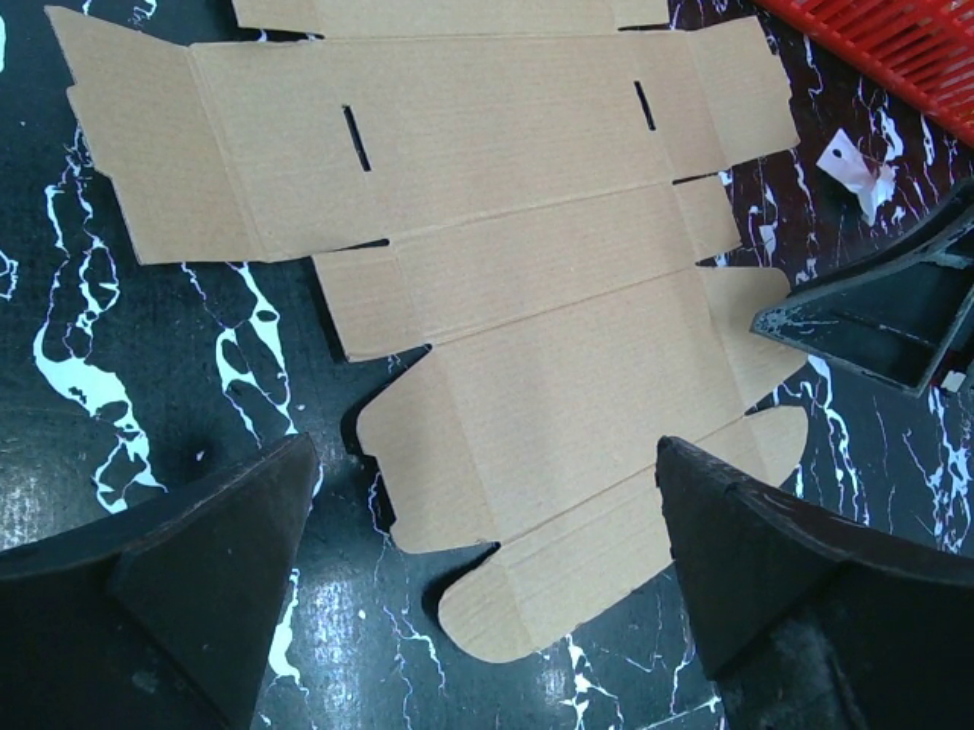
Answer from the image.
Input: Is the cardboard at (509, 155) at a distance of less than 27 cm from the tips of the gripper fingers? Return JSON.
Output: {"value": true}
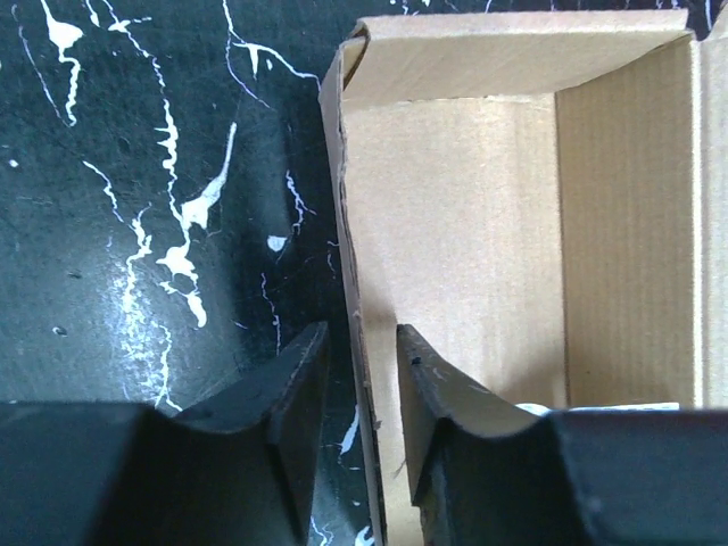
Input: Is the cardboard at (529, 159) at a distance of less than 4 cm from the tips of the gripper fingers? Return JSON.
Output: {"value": false}
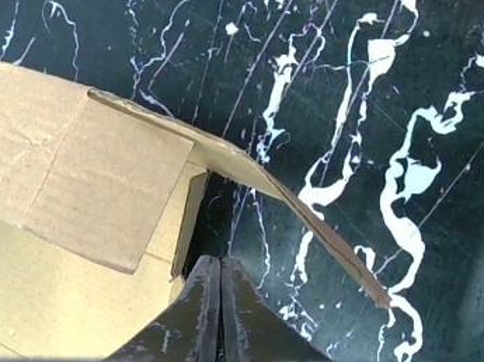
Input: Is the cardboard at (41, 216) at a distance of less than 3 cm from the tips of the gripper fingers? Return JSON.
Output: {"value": false}
